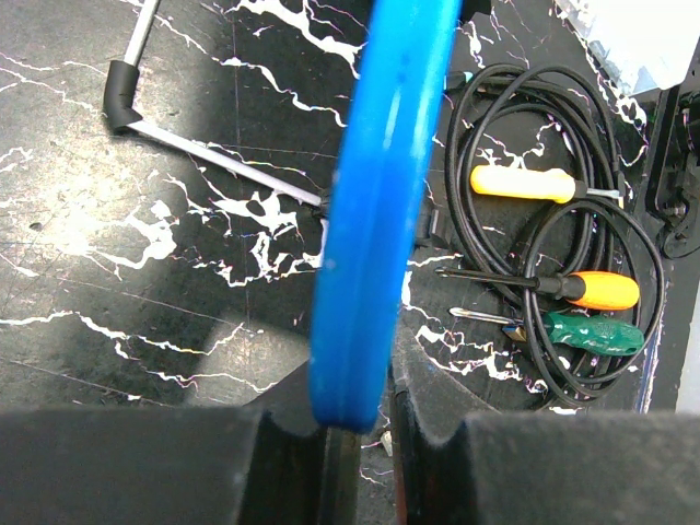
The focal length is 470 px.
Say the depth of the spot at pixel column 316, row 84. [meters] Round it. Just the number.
0.24
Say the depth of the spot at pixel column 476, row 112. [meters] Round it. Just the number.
0.29
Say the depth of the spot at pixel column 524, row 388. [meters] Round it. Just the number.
0.31
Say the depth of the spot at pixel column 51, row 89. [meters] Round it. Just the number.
0.19
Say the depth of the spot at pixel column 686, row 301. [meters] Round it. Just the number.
0.41
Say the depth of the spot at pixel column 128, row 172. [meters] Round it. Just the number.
0.20
